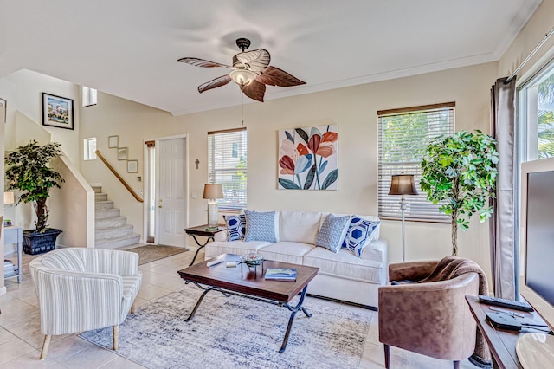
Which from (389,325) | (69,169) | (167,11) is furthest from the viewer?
(69,169)

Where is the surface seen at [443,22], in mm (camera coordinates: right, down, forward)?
(1503, -1464, 2465)

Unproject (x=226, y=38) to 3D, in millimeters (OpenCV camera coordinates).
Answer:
(-502, -1446, 2709)

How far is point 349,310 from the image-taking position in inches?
112

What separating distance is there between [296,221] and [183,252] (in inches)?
99.5

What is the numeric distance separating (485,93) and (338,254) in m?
2.49

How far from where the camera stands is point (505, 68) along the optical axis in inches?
112

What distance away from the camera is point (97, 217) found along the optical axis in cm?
579

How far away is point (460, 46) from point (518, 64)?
602mm

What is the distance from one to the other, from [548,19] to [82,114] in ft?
27.8

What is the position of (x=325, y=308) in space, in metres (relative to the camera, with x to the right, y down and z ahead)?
(0.51, 1.31, 2.88)

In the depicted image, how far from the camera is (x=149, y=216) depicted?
596 centimetres

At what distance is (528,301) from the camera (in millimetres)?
1328

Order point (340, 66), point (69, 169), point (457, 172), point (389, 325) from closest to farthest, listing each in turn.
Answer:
point (389, 325) → point (457, 172) → point (340, 66) → point (69, 169)

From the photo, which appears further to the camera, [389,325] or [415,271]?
[415,271]

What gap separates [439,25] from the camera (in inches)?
99.1

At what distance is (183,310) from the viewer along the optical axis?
9.23ft

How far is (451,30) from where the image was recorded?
2.61 m

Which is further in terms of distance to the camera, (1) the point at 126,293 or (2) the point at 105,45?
(2) the point at 105,45

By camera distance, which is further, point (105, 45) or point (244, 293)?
point (105, 45)

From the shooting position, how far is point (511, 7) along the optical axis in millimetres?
2238

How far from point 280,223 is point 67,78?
11.5 feet

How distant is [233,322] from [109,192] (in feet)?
17.7
